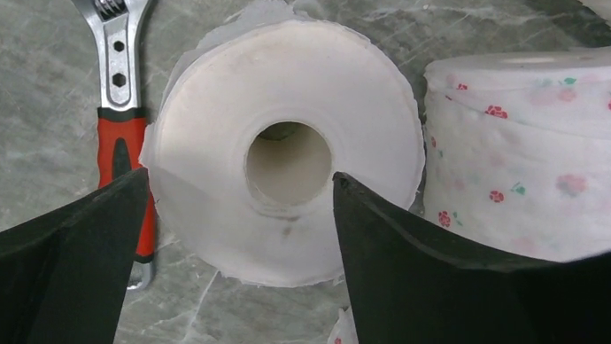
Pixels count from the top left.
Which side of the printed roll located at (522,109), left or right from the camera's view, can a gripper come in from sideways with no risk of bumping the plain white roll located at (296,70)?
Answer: Right.
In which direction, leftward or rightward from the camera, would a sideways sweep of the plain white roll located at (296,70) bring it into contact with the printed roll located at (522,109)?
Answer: Rightward.
